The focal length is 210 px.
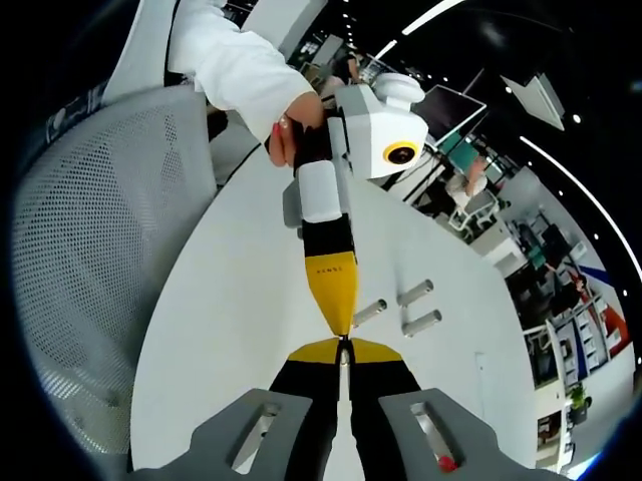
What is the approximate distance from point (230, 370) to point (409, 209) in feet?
1.903

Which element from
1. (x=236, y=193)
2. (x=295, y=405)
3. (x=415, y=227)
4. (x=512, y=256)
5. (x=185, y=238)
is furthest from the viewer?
(x=512, y=256)

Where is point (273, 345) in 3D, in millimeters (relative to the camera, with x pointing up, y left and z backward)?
(-103, 62, -198)

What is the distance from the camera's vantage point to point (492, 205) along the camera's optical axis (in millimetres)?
2750

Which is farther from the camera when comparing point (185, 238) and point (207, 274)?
point (185, 238)

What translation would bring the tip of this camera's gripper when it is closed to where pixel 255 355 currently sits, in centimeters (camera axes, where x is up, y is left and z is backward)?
(-4.7, 8.1, -5.7)

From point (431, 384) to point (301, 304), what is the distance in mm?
244

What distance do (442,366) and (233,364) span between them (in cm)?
32.6

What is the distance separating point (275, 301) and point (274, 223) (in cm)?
11.9

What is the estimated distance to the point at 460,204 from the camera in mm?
1951

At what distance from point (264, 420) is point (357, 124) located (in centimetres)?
15.5

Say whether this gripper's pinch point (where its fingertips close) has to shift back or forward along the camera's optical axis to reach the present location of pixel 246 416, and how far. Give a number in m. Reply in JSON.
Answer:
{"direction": "back", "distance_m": 0.081}

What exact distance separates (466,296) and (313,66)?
4.876 metres

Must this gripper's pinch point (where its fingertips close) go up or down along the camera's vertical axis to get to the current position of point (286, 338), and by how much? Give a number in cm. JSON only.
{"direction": "down", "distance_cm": 3.8}

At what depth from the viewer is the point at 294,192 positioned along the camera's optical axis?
0.125 m

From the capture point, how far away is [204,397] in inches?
5.07

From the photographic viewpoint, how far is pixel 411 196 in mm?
2161

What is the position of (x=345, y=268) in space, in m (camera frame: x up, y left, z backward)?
(-0.011, -0.006, -0.105)

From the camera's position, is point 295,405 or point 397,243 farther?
point 397,243

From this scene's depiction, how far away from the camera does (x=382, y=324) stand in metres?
0.289

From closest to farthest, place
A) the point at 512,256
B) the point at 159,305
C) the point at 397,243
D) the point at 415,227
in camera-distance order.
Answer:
the point at 159,305
the point at 397,243
the point at 415,227
the point at 512,256

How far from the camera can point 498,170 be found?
12.925 ft

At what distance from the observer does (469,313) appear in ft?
1.439

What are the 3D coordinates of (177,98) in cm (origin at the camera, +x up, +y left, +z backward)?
(16.3, 17.3, -14.5)

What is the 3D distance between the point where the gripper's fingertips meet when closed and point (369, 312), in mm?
116

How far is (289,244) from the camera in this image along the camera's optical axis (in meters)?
0.293

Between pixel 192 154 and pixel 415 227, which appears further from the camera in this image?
pixel 415 227
